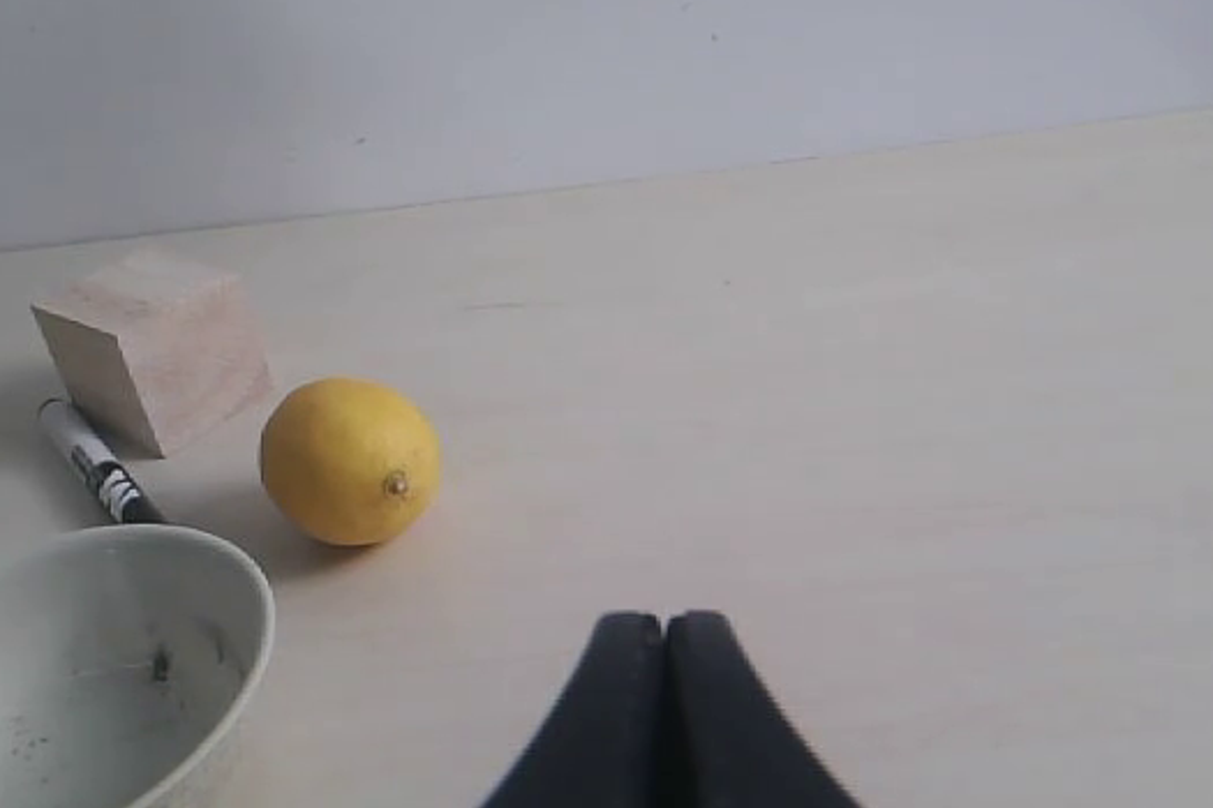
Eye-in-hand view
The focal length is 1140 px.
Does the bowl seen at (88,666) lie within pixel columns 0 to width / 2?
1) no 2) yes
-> 2
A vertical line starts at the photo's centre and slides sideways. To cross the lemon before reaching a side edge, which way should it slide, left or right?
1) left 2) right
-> 1
